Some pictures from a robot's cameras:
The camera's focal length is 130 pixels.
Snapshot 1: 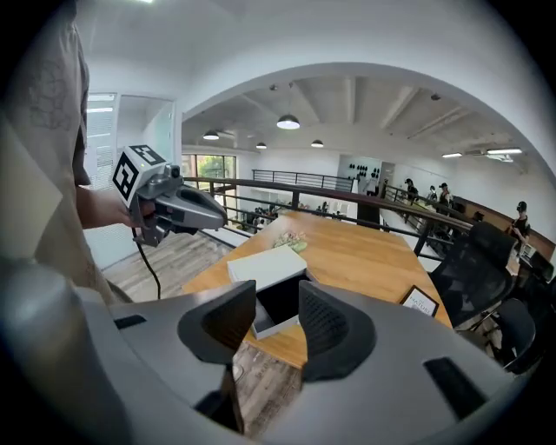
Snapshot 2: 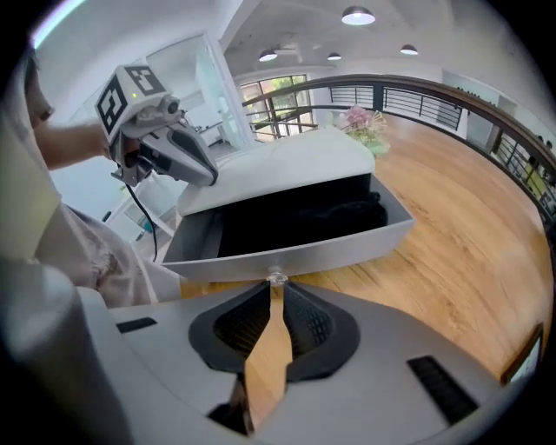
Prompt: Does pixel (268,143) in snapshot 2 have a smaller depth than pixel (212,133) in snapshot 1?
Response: Yes

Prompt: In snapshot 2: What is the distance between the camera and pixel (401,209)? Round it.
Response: 0.10 m

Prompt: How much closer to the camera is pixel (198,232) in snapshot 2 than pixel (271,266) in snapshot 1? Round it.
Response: 0.25 m

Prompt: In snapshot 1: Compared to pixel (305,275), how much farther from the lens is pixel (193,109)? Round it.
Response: 1.01 m

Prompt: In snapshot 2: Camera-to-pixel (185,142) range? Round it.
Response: 0.15 m

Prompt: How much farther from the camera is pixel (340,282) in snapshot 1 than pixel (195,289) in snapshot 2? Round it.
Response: 0.29 m

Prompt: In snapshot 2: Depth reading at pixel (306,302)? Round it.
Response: 0.08 m

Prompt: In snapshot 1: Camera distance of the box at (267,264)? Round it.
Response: 0.43 m

